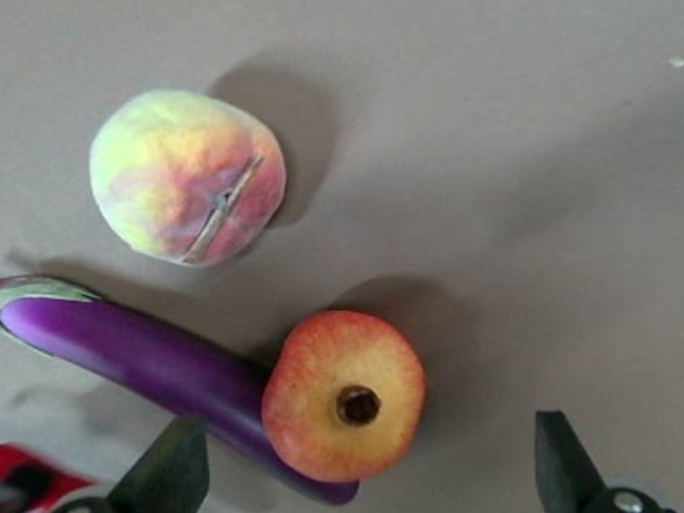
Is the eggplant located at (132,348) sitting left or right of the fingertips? left
